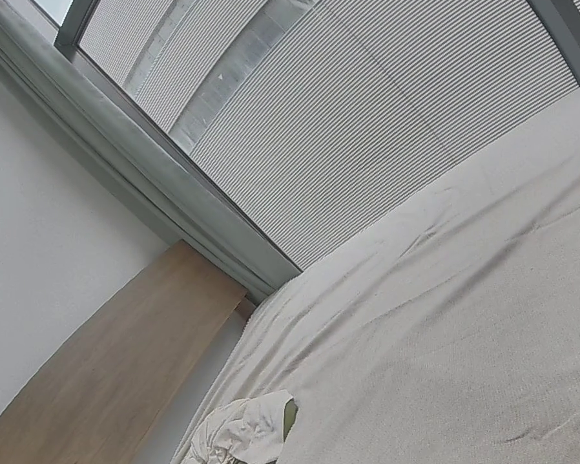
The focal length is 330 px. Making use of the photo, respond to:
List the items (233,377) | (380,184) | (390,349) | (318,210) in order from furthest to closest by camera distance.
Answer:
1. (318,210)
2. (380,184)
3. (233,377)
4. (390,349)

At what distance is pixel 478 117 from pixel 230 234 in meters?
1.042

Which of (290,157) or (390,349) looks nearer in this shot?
(390,349)

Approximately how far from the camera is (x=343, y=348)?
0.572 metres

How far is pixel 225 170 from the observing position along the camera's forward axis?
1.501 meters

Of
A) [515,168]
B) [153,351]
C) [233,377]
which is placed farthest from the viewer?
[153,351]

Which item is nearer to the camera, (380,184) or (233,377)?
(233,377)

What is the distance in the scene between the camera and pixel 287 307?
112.8cm

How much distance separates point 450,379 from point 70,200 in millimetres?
1593

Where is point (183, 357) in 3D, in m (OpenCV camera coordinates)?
(-0.403, 0.433, 1.167)

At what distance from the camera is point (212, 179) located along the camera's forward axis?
1538 mm

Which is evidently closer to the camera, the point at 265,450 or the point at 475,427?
the point at 475,427

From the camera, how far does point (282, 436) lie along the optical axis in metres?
0.488

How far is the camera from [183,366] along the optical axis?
44.85 inches

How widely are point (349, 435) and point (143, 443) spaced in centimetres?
82.5

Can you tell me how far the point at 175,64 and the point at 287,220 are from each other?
32.27 inches

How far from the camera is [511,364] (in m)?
0.262

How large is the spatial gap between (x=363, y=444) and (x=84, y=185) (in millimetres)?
1623

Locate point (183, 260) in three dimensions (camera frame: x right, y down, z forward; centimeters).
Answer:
(-46.3, 11.1, 147.4)

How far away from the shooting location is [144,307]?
121.5 centimetres

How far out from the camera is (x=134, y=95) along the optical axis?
1.525 meters

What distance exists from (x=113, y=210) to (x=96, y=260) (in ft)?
0.970

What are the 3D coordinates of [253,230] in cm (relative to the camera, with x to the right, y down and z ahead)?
(-15.2, -0.9, 144.0)
